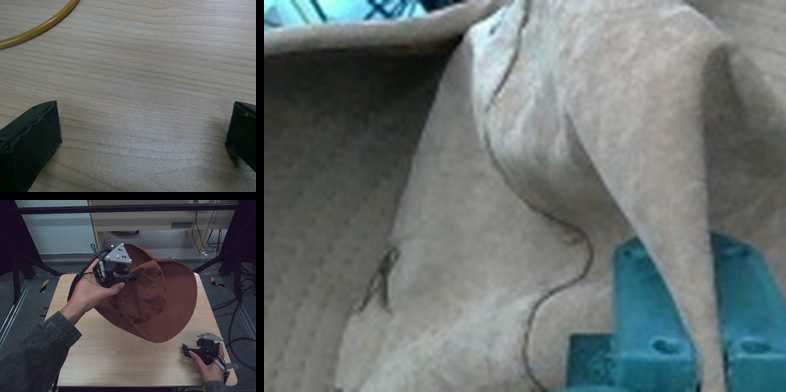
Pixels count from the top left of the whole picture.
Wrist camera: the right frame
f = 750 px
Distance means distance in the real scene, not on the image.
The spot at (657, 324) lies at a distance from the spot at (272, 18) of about 65.7 inches.
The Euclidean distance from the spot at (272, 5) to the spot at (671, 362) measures 66.0 inches.
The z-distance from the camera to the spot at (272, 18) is 64.0 inches.
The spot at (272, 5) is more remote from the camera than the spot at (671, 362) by 60.6 inches.
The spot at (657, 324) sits 3.4 inches from the camera.
